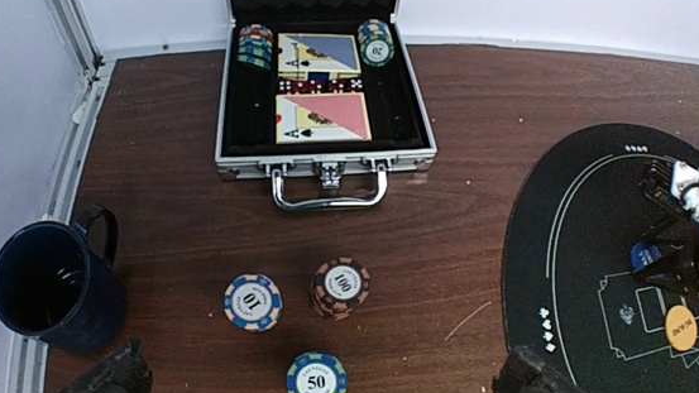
In this image, the dark blue mug seen at <52, 286> sits on the gripper's left.
Relative to the jaws, the side-to-side position of the open aluminium case seen at <320, 106> is 0.2 cm left.
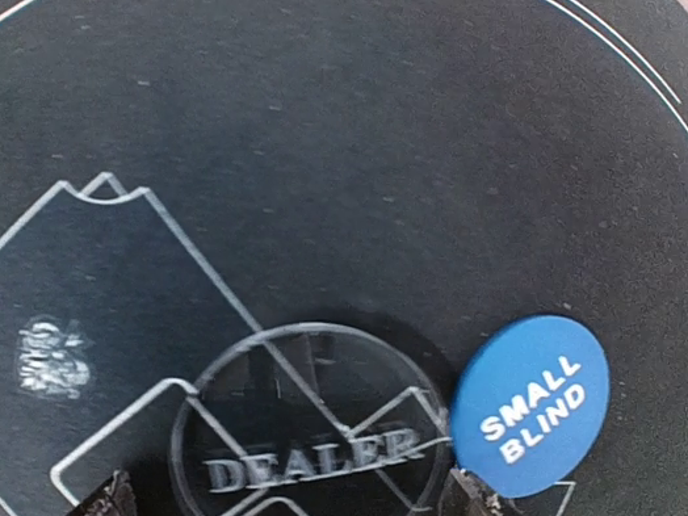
In this image, the blue SMALL BLIND disc seen at <529, 403> sits on the gripper's right.
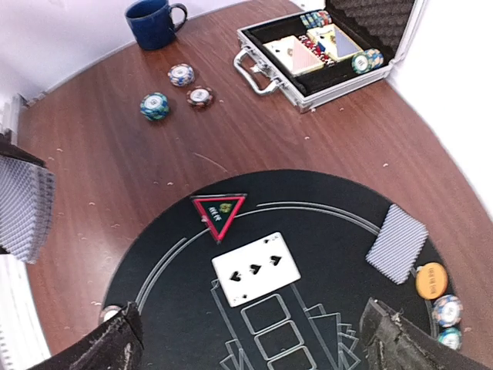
In this image, the orange disc sits on the gripper's right.
